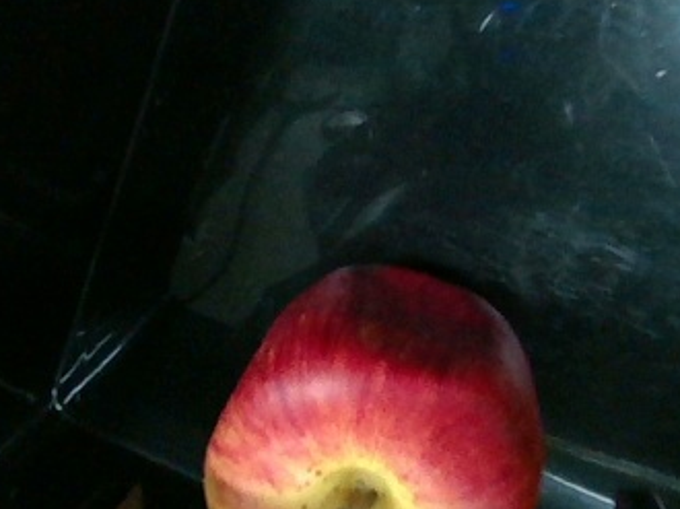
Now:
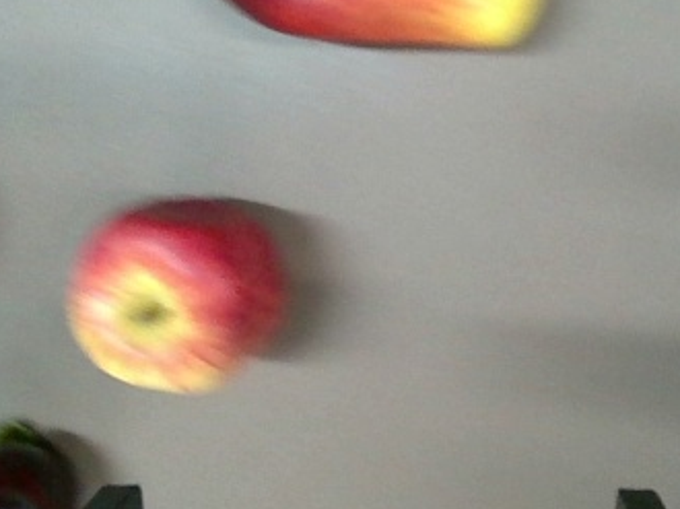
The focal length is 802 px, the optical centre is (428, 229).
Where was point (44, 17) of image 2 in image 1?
out of view
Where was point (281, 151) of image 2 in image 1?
out of view
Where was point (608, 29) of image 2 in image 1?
out of view
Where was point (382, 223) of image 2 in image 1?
out of view
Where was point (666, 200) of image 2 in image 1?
out of view
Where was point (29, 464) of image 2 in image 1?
out of view
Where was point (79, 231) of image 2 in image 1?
out of view
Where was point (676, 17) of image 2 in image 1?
out of view
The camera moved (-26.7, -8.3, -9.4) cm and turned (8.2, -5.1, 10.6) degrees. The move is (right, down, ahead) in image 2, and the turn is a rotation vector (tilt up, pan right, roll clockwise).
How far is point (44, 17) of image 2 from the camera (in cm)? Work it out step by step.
In image 1: out of view, so can't triangulate
Depth ≈ 32.2 cm
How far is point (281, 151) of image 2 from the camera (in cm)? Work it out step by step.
In image 1: out of view, so can't triangulate
Depth ≈ 31.8 cm
